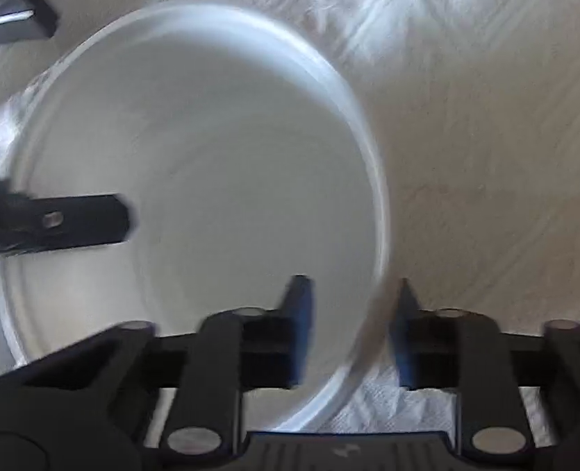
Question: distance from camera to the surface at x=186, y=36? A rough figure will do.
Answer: About 15 cm.

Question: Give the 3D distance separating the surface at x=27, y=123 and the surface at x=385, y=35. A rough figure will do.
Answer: About 14 cm.

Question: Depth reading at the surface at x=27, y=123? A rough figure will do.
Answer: About 17 cm.

